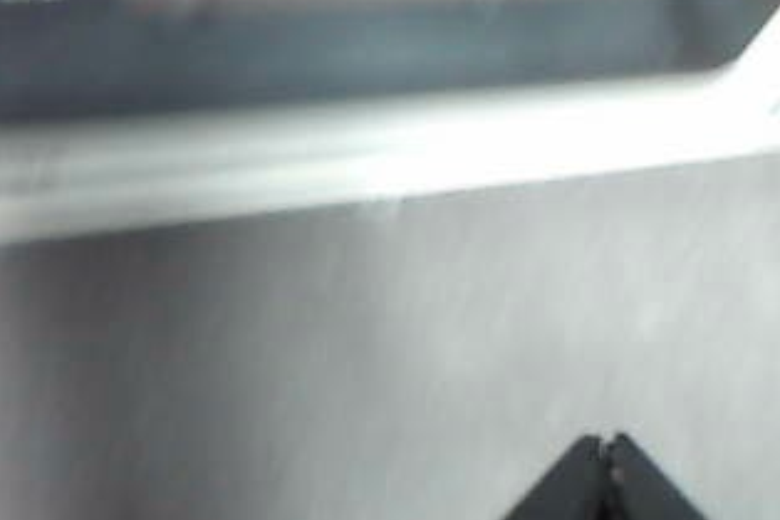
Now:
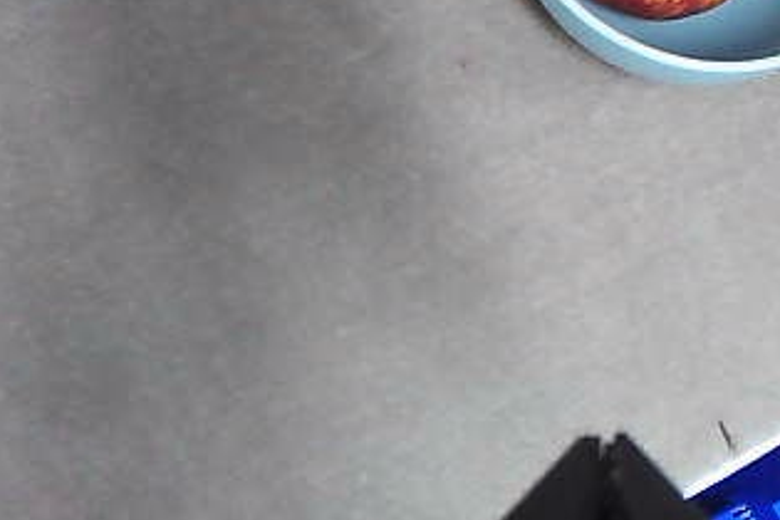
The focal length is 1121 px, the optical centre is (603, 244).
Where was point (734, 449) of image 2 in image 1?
out of view
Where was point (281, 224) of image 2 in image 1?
out of view
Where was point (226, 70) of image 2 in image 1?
out of view
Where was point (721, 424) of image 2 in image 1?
out of view
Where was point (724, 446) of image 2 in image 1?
out of view
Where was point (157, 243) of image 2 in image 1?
out of view
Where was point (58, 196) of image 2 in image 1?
out of view
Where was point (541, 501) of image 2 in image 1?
on the gripper
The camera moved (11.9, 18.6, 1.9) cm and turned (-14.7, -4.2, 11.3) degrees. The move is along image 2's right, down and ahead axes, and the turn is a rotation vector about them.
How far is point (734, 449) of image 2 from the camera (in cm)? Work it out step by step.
In image 1: out of view, so can't triangulate
Depth: about 33.4 cm
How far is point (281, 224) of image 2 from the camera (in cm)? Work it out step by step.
In image 1: out of view, so can't triangulate
Depth: about 32.5 cm
